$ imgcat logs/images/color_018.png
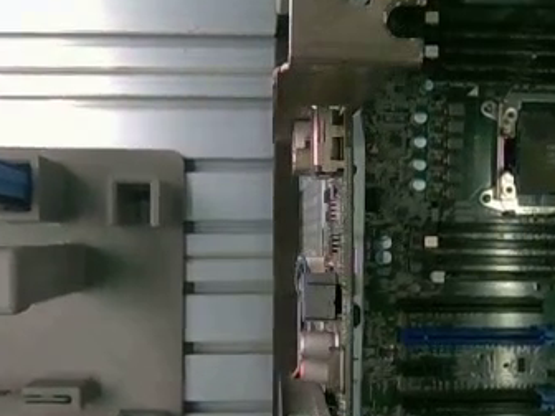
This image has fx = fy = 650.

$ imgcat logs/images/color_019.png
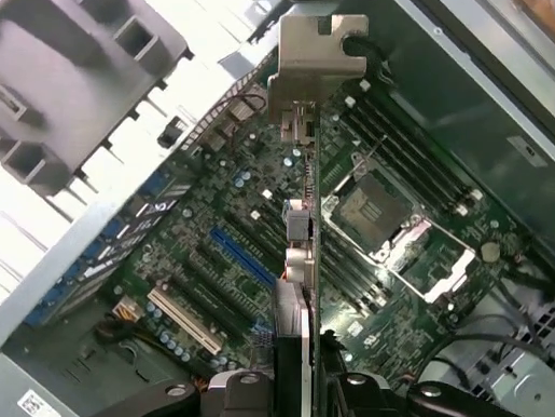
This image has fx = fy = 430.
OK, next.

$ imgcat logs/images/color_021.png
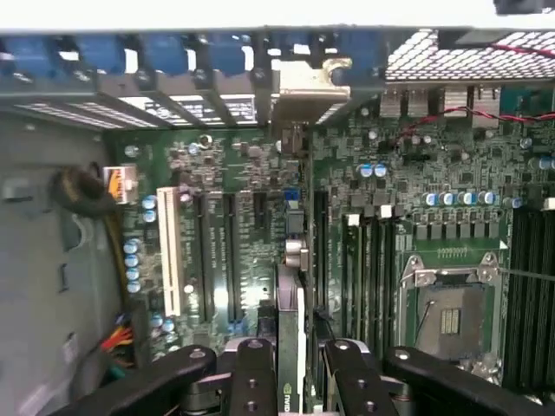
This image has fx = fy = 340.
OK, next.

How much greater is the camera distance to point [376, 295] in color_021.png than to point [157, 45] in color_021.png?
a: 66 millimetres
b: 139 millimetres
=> b
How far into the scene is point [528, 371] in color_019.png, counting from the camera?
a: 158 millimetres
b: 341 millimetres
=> b
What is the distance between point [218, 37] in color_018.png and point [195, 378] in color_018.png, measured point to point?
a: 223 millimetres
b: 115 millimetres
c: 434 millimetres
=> a
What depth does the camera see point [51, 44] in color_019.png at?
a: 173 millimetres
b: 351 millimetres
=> b
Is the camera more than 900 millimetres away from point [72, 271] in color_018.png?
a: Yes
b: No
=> b
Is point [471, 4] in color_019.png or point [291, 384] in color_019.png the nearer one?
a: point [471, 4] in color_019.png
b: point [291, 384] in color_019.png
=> b
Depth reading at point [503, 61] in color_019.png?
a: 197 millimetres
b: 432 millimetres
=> b
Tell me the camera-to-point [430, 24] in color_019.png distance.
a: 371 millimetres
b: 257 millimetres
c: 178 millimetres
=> b
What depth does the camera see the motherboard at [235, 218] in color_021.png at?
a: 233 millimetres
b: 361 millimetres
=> a
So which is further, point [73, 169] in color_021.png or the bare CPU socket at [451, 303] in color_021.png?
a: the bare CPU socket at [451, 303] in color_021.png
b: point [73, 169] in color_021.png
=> a
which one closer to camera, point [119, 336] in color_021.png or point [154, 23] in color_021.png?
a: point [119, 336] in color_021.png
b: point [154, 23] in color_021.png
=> b
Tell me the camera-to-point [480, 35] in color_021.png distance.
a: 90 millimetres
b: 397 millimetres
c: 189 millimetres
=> a
